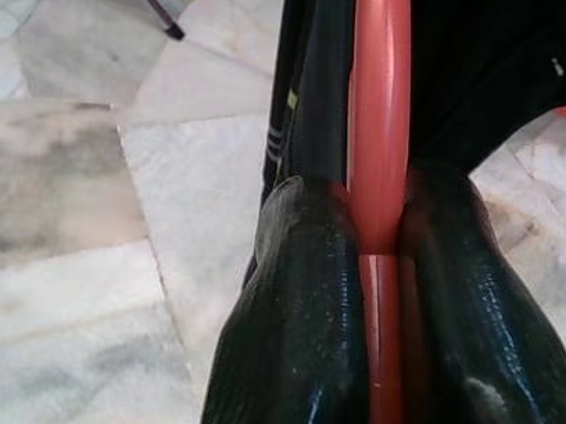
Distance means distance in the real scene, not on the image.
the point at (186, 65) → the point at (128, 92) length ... 12.0cm
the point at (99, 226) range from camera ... 95.1cm
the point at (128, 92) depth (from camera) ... 106.6cm
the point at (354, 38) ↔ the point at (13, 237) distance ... 97.1cm
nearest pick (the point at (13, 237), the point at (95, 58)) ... The point at (13, 237)
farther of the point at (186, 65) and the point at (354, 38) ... The point at (186, 65)
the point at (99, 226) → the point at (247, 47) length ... 43.9cm
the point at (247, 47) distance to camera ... 109.0cm
